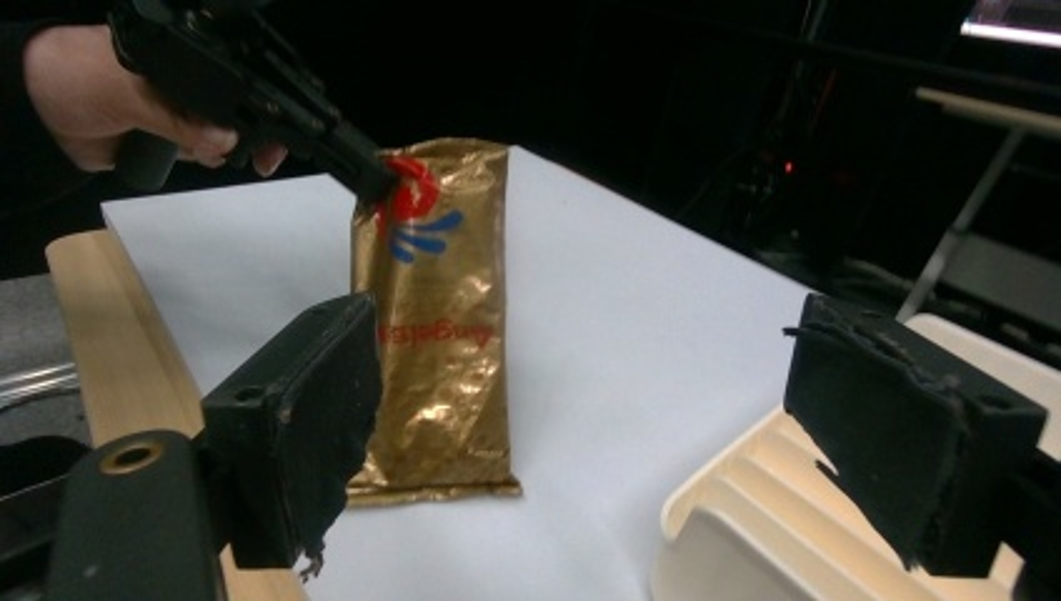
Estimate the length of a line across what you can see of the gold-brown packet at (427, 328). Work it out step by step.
Actual size ≈ 18.4 cm
Endpoints: (419, 144), (435, 500)
Size in the image = sqrt((435 - 419)^2 + (500 - 144)^2) = 356 px
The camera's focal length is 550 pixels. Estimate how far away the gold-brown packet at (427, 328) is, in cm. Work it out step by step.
Depth = focal length * actual size / size in the image = 550 * 18.4 / 356 = 28.4 cm
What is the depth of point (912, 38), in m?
1.454
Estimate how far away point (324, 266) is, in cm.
45.7
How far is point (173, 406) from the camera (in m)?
0.335
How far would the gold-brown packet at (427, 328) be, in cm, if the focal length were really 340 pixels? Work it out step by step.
Depth = focal length * actual size / size in the image = 340 * 18.4 / 356 = 17.6 cm
